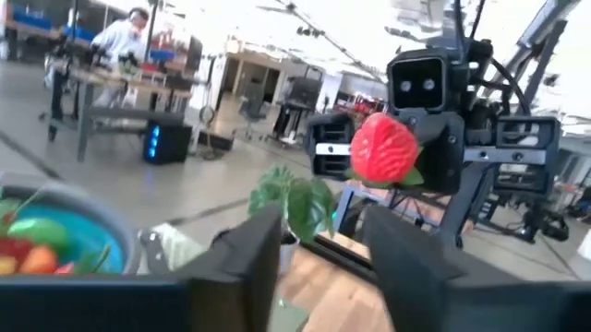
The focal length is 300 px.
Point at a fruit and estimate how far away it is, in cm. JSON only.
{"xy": [40, 263], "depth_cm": 20.8}
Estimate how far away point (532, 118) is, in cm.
20.5
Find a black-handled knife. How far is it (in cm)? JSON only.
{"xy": [150, 240], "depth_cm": 35.8}
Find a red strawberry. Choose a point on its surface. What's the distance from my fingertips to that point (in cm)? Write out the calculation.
Where the fingertips would meet: at (324, 220), depth: about 11.0 cm
Red strawberry: at (384, 148), depth: about 14.2 cm
Forward = object depth - fingertip depth = 14.2 - 11.0 = 3.2 cm
Right of the fingertips: about 3.1 cm
Down from the fingertips: about -2.9 cm
Straight-line distance = sqrt(forward^2 + right^2 + down^2) = sqrt(3.2^2 + 3.1^2 + (-2.9)^2) = 5.3 cm
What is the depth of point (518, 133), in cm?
21.6
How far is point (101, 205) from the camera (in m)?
0.261
